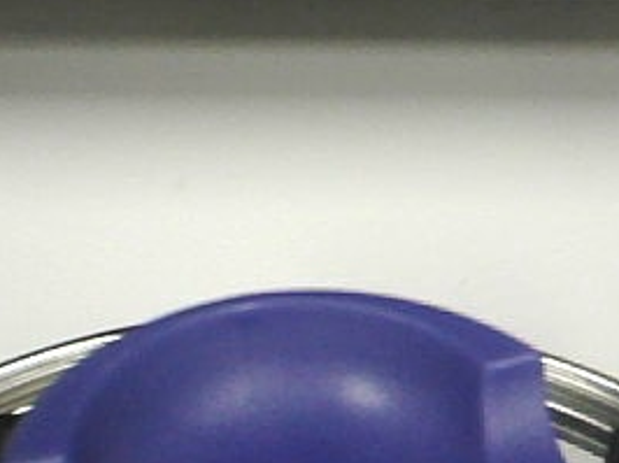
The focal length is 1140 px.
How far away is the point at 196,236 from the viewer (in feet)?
1.293

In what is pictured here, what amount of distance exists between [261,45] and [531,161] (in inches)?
4.11

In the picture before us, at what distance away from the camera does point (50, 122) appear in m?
0.374

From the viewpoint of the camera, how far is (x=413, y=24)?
381 millimetres

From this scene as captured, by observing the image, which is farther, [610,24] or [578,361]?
[578,361]

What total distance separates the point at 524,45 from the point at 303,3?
7.8 cm

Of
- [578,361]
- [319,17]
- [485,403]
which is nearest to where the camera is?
[485,403]

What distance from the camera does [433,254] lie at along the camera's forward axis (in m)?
0.408

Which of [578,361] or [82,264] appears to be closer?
[82,264]

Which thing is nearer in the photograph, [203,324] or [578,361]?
[203,324]

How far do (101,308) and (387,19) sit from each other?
5.47 inches

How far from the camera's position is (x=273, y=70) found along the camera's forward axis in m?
0.379

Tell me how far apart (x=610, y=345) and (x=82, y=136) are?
208 millimetres

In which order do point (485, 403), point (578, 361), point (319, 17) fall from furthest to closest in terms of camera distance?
1. point (578, 361)
2. point (319, 17)
3. point (485, 403)

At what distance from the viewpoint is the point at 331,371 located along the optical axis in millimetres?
122

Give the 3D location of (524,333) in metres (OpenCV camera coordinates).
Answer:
(0.079, 0.038, 0.424)

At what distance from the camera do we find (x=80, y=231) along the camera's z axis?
0.388 metres

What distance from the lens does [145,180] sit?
0.385 metres

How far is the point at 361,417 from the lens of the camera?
4.70 inches

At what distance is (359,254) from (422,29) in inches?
3.23

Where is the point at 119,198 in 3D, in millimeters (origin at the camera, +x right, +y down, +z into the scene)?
(-64, -11, 386)

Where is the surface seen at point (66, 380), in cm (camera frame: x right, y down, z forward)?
(-2.4, 1.5, 11.4)
